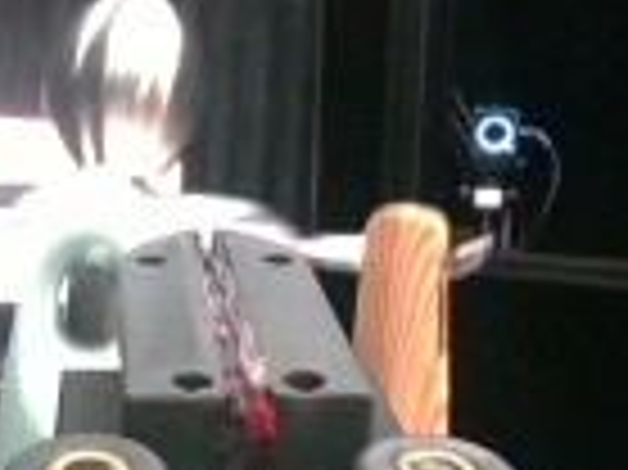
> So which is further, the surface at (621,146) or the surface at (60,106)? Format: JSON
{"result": "surface at (621,146)"}
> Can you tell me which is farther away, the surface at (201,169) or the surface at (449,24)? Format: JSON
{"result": "surface at (201,169)"}
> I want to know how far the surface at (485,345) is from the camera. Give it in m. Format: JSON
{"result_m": 1.60}
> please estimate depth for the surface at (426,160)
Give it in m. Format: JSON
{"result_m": 1.61}
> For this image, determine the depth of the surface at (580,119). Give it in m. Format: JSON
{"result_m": 1.50}
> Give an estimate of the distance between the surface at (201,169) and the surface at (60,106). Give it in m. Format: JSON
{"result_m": 2.34}
